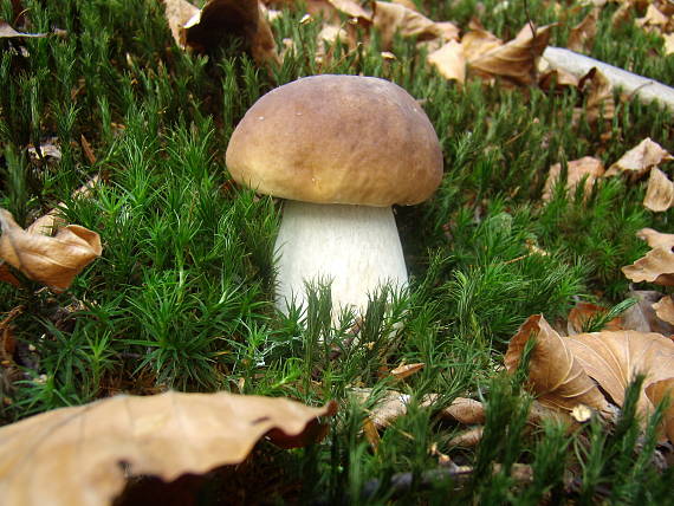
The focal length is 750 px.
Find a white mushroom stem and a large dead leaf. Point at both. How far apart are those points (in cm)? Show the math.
White mushroom stem: pixel (337, 253), depth ≈ 30.4 cm
Large dead leaf: pixel (553, 368), depth ≈ 25.3 cm
Offset across the image ≈ 8.3 cm
Depth offset = 30.4 - 25.3 = 5.1 cm
Distance = sqrt(offset across the image^2 + depth offset^2) = sqrt(8.3^2 + 5.1^2) = 9.7 cm
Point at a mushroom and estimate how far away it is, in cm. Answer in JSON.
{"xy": [337, 181], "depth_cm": 27.4}
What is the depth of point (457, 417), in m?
0.252
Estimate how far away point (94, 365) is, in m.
0.235
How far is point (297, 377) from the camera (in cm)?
25.8
